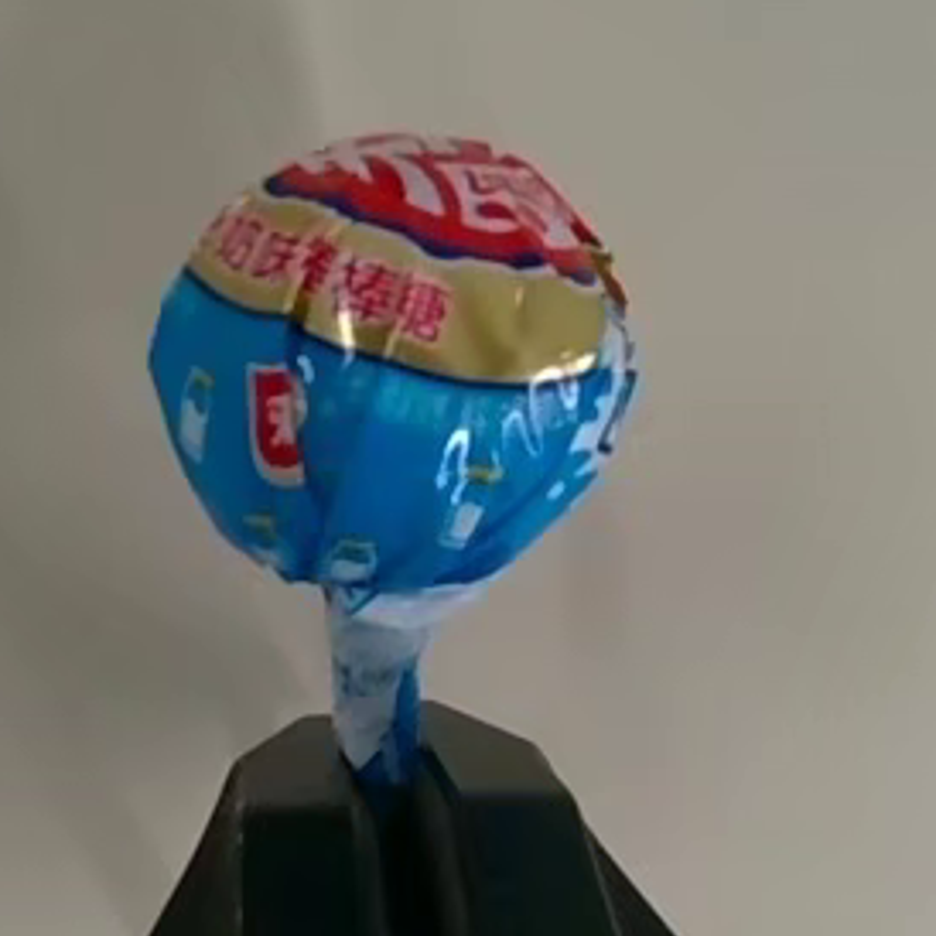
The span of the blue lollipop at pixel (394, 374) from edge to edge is 0.028 m.
